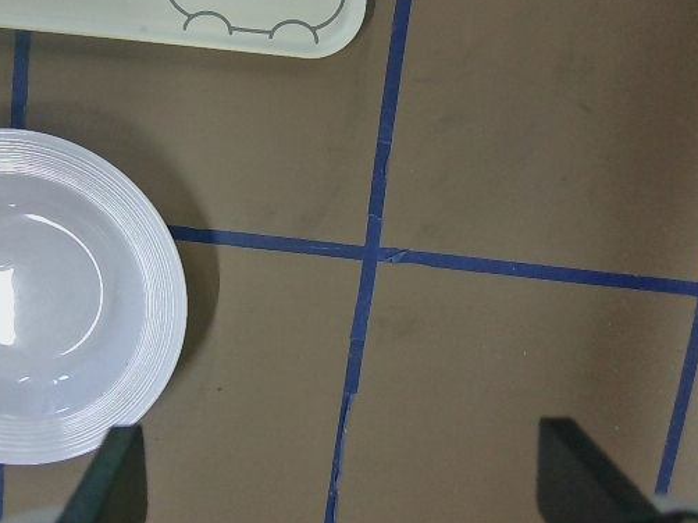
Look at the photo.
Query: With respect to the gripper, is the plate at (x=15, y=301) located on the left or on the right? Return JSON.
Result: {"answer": "left"}
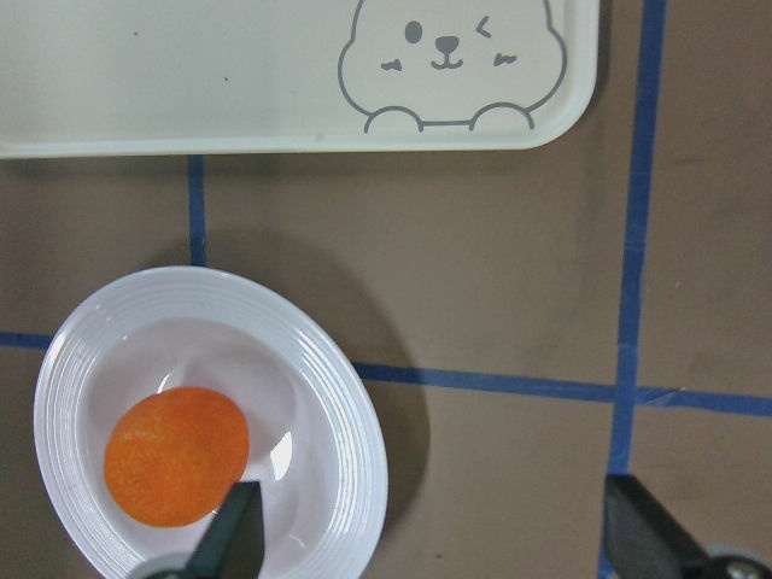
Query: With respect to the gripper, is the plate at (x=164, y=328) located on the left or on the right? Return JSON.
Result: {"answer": "left"}
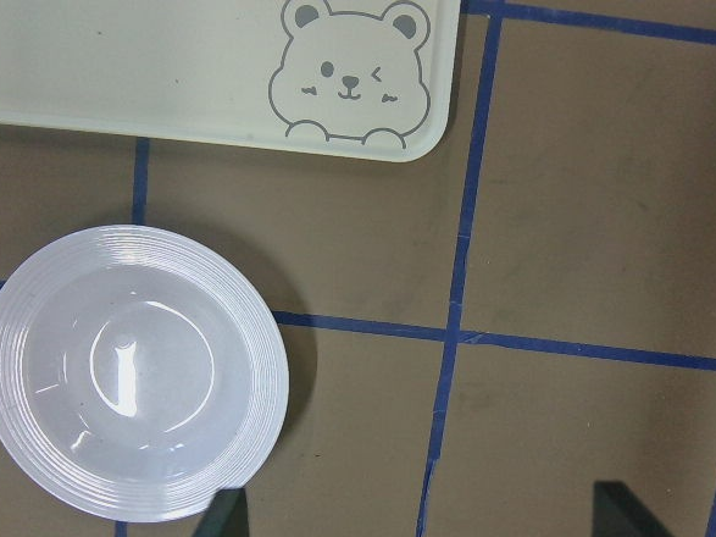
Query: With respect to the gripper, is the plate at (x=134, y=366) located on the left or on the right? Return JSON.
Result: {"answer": "left"}
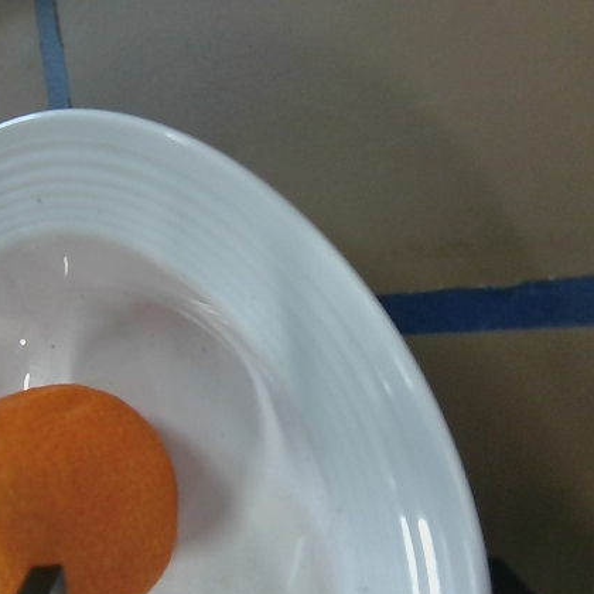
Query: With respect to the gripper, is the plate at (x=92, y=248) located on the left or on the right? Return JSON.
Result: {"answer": "left"}
